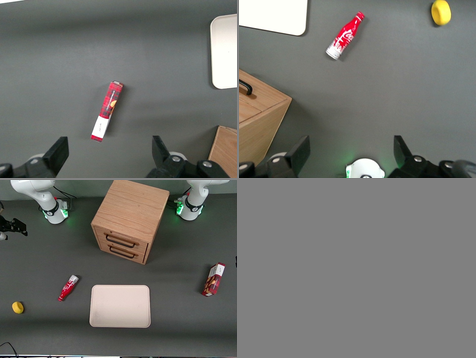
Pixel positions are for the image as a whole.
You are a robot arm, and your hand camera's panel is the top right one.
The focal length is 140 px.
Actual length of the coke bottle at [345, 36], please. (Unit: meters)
roughly 0.189 meters
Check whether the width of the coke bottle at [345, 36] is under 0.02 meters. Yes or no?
no
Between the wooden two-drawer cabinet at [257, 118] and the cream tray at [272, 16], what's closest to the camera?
the wooden two-drawer cabinet
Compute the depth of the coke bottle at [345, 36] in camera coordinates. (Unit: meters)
roughly 0.503 meters
